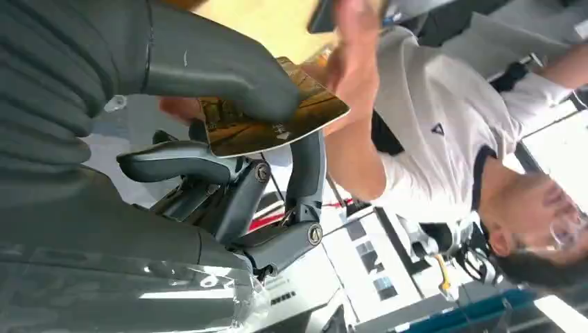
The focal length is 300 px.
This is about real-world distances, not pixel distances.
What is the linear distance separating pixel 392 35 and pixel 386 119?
221 millimetres

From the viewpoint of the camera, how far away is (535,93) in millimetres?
718

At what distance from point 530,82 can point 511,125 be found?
0.121 metres

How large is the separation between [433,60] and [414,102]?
0.118m

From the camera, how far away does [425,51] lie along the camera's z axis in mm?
696

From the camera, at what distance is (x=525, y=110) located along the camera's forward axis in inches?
28.83

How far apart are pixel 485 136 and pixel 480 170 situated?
0.265 ft

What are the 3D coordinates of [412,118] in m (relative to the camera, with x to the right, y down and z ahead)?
(0.248, -0.105, 0.631)

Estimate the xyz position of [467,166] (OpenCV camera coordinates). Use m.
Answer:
(0.376, -0.005, 0.648)

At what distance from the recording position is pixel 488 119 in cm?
69.1

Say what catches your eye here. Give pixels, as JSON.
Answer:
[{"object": "gold-brown card", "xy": [255, 136]}]

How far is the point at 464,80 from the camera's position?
69.0cm

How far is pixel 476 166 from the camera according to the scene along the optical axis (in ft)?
2.176

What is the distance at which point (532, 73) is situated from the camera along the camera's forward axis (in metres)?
0.726

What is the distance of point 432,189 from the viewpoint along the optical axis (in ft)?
1.990
